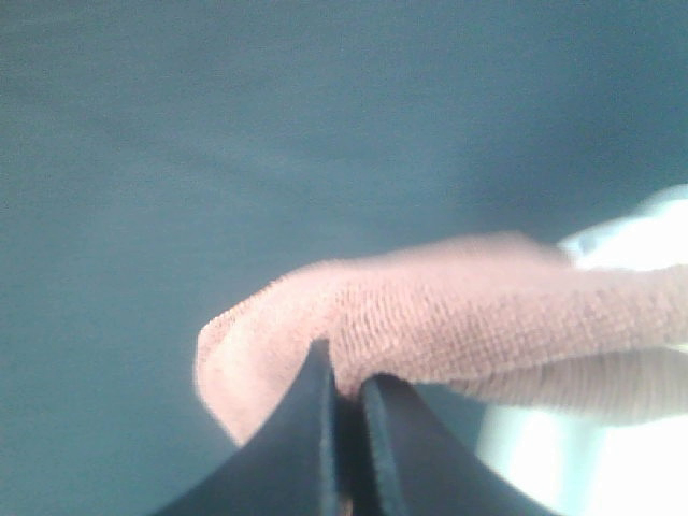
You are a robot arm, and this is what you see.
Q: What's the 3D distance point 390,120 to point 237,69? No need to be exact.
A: 15 centimetres
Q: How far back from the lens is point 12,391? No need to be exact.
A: 45 centimetres
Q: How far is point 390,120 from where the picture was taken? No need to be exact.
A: 47 centimetres
